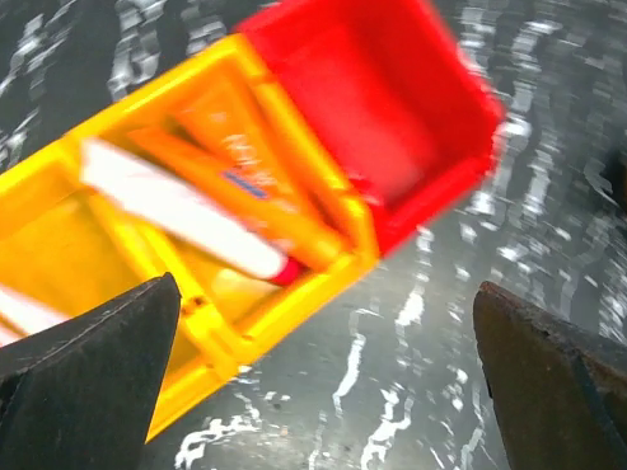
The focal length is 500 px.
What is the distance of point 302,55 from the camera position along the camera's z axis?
391mm

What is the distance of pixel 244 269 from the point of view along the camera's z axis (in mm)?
336

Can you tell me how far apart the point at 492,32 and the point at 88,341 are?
17.19 inches

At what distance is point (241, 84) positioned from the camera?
1.034 feet

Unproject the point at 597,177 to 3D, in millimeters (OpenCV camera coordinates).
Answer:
(255, -52, 436)

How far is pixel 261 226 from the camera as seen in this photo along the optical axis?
1.032 feet

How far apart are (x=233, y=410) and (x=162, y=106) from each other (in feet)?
0.717

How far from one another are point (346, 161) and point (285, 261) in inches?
3.18

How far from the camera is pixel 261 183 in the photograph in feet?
1.091

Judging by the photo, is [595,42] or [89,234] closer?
[89,234]

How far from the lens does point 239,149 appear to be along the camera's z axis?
0.327 m

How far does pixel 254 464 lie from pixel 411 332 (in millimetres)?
153

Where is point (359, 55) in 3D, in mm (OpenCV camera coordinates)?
(37, -145, 398)

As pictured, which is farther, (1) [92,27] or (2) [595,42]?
(2) [595,42]

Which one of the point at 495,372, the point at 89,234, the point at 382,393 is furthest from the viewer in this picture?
the point at 382,393

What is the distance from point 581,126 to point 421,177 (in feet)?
0.547

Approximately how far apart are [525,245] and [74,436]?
397 millimetres

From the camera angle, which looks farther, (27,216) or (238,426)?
(238,426)

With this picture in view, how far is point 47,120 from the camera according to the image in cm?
35.8

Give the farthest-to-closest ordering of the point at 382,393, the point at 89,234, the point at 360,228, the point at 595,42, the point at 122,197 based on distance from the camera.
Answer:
1. the point at 595,42
2. the point at 382,393
3. the point at 89,234
4. the point at 360,228
5. the point at 122,197

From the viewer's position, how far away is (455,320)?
40.2 centimetres

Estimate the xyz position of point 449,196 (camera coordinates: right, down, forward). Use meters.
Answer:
(0.102, -0.029, 0.368)

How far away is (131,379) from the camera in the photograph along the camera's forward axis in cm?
11.8
